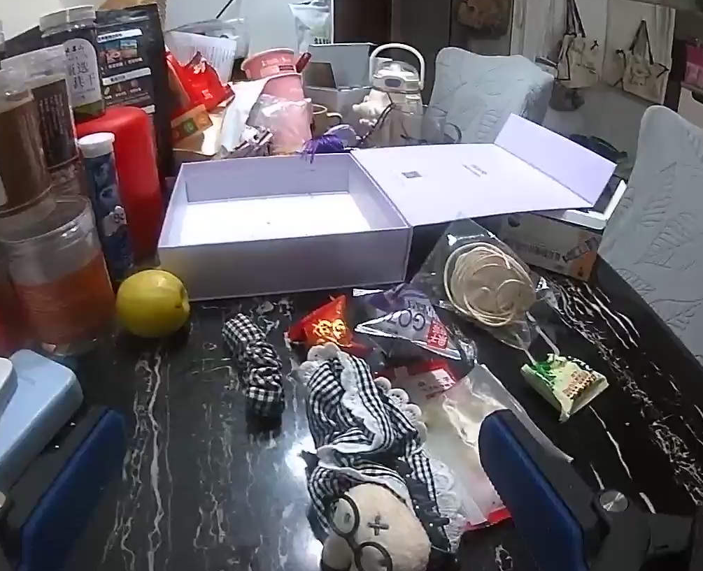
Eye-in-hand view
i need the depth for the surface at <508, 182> About 458 millimeters.
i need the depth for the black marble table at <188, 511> About 206 millimeters.
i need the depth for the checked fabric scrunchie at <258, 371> About 264 millimeters.
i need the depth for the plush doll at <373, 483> About 181 millimeters.
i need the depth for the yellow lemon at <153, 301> About 294 millimeters.
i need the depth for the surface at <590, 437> About 265 millimeters.
